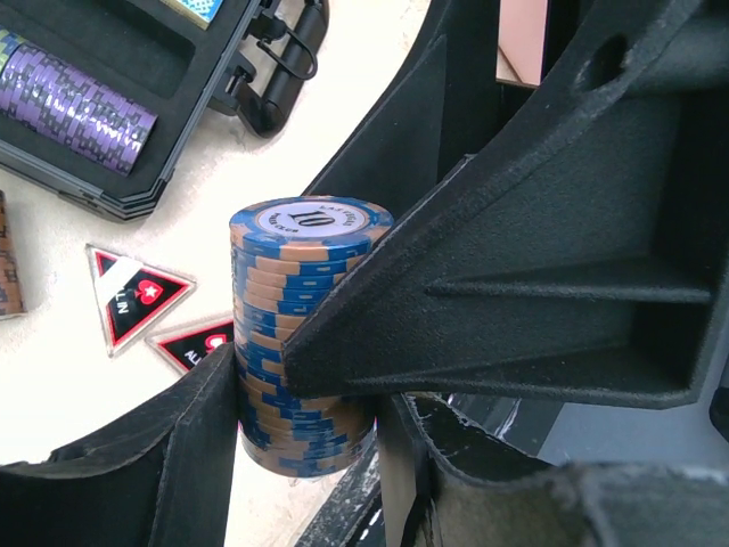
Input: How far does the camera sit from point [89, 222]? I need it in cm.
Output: 29.2
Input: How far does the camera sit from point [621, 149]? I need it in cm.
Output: 8.9
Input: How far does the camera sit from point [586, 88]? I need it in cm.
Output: 7.9
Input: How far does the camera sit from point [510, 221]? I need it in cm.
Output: 9.1
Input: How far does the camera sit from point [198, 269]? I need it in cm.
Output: 32.4
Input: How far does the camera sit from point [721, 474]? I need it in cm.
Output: 3.4
